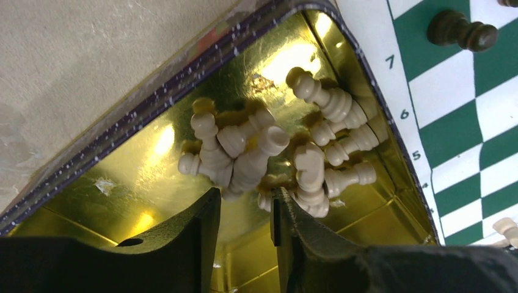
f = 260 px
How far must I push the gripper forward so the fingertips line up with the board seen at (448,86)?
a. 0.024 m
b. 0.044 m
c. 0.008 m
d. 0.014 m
b
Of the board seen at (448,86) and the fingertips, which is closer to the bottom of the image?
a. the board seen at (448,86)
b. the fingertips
b
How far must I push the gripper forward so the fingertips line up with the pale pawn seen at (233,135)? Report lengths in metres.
0.008 m
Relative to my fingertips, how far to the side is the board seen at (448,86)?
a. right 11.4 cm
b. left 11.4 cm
a
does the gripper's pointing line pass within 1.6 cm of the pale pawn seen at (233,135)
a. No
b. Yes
a
